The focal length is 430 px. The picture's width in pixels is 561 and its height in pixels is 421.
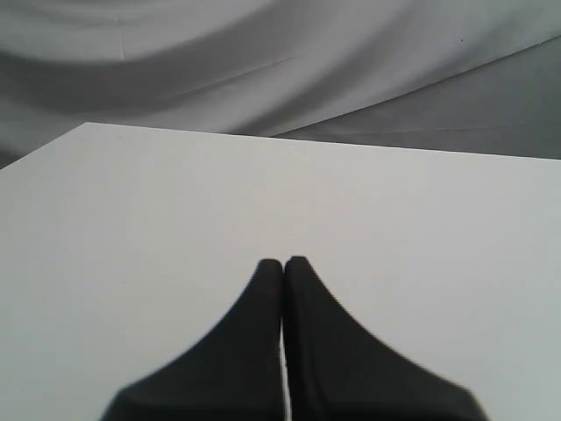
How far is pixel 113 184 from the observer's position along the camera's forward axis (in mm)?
595

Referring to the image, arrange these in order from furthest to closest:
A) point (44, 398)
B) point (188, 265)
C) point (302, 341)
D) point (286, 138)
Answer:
point (286, 138)
point (188, 265)
point (44, 398)
point (302, 341)

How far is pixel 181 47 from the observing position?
1.110 metres

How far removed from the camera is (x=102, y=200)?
21.92 inches

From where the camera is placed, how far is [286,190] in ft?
1.865

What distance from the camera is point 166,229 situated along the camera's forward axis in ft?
1.623

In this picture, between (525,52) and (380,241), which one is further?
(525,52)

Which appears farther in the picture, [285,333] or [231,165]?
[231,165]

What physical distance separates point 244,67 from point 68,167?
0.601m

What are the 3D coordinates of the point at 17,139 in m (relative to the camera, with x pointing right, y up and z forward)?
(-0.820, 0.161, 1.370)

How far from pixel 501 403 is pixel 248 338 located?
288 mm

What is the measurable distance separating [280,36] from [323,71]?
0.454 feet

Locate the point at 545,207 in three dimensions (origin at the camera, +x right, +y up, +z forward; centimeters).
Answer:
(30.9, -1.9, 50.5)

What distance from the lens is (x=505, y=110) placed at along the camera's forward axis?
110.4 centimetres

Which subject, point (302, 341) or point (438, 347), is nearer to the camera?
point (302, 341)

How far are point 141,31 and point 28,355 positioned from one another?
95.2cm

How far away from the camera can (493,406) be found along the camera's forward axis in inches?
11.36

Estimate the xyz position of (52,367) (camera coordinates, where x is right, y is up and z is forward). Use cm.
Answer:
(-17.4, -13.5, 33.4)

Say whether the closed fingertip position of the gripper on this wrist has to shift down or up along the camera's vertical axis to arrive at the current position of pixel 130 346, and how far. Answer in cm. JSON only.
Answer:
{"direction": "down", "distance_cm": 9.3}

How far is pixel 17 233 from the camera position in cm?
49.6

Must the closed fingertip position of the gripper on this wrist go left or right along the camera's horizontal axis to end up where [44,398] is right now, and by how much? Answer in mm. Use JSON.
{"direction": "left", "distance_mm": 169}

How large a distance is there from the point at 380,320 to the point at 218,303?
0.141 m

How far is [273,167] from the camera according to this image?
0.629 metres

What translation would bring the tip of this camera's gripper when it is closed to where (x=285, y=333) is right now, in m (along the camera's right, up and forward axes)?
(0.000, -0.003, -0.013)

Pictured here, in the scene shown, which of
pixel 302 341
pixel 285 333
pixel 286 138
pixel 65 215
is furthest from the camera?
pixel 286 138

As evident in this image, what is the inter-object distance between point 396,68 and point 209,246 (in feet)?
2.645

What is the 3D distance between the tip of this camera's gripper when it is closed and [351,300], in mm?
282
